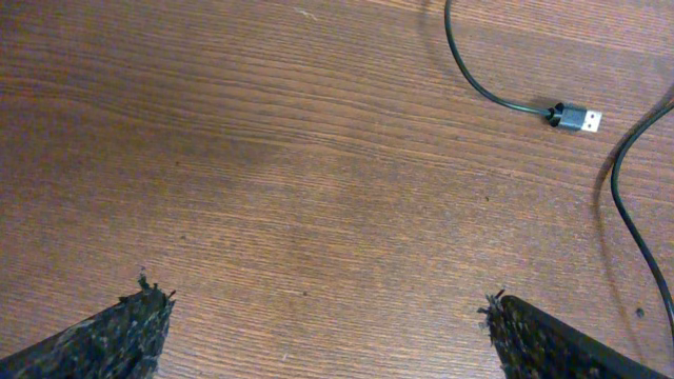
Depth aside, aligning with the plug seen at (579, 119) needs a move of 14.9 cm to the right and 1.9 cm up.
The approach depth from the fingertips to the plug seen at (579, 119) is about 13.6 cm.
